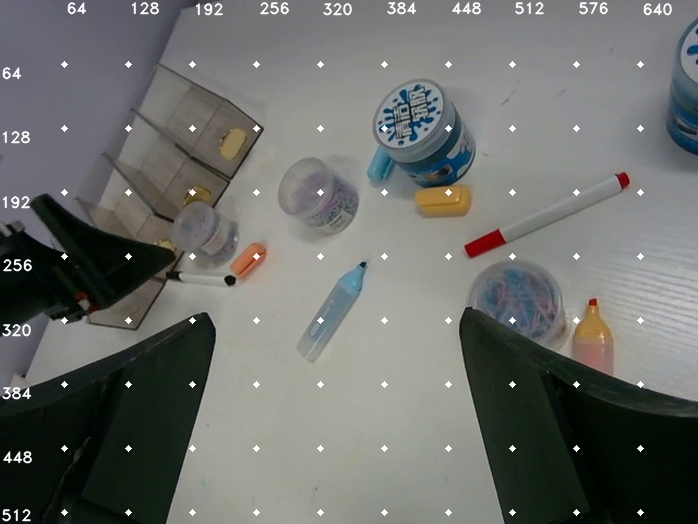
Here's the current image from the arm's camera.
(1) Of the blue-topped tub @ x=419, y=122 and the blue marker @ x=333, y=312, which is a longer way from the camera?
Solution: blue marker
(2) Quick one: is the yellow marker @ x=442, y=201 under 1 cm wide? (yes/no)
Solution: no
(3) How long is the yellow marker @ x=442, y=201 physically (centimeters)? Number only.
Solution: 4.7
